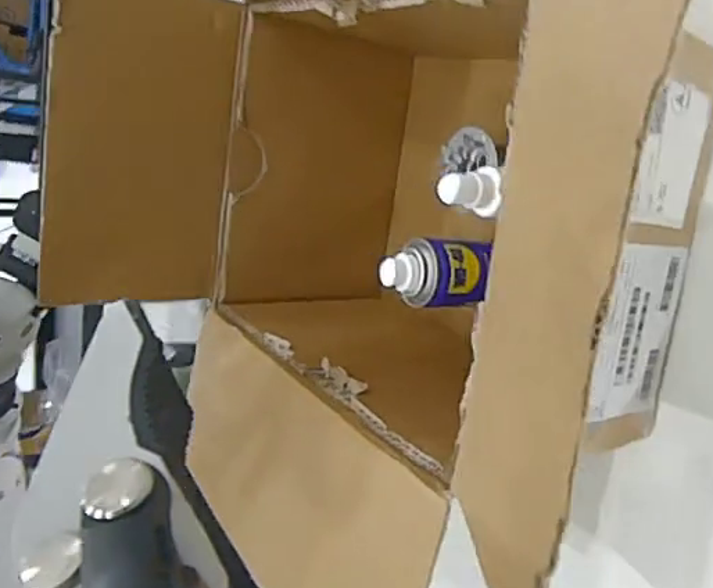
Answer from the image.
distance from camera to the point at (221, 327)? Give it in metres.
0.518 metres

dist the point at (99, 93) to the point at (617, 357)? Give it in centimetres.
39.1 centimetres

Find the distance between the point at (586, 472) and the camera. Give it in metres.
0.440 metres

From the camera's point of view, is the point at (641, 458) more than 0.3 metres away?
yes

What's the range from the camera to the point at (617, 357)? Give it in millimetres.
342 millimetres

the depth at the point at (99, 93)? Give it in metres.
0.499 metres

